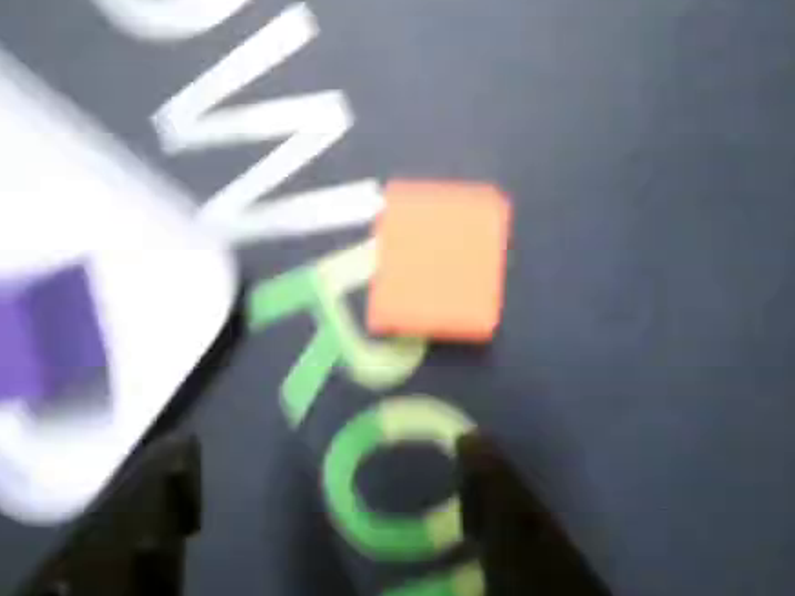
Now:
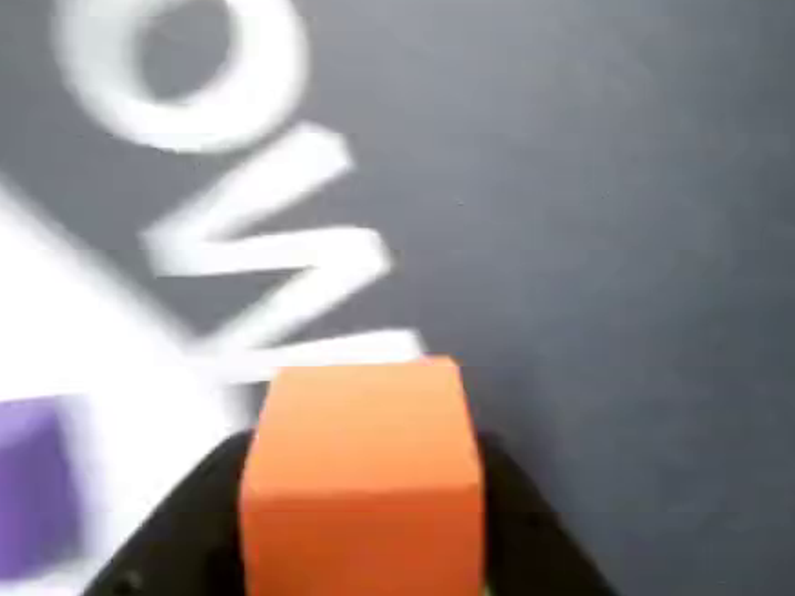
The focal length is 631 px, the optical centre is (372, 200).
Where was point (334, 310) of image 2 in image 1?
[309, 167]
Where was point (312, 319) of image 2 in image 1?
[292, 178]
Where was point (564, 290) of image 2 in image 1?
[510, 141]
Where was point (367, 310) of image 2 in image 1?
[336, 164]
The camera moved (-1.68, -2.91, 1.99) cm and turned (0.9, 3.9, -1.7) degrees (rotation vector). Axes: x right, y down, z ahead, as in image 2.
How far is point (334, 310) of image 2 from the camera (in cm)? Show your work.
Same point in image 1: (309, 167)
Lens distortion: small
With the camera's turn undone = (309, 167) rotated by (-0.9, -3.9, 1.7) degrees = (266, 174)
Shift in y = 174 - 310 = -136 px
Pixels from centre = 174 - 200 = -26 px
Depth = (focal length * move down - pixels from centre * move ahead) / shift = (631 * (-2.91) - (-26) * 1.99) / (-136) = (-1836.21 - (-51.74)) / (-136) = -1784.47 / (-136) = 13.1 cm
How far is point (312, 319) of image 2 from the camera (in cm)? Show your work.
Same point in image 1: (292, 178)
Lens distortion: small
With the camera's turn undone = (292, 178) rotated by (-0.9, -3.9, 1.7) degrees = (249, 185)
Shift in y = 185 - 319 = -134 px
Pixels from centre = 185 - 200 = -15 px
Depth = (focal length * move down - pixels from centre * move ahead) / shift = (631 * (-2.91) - (-15) * 1.99) / (-134) = (-1836.21 - (-29.85)) / (-134) = -1806.36 / (-134) = 13.5 cm
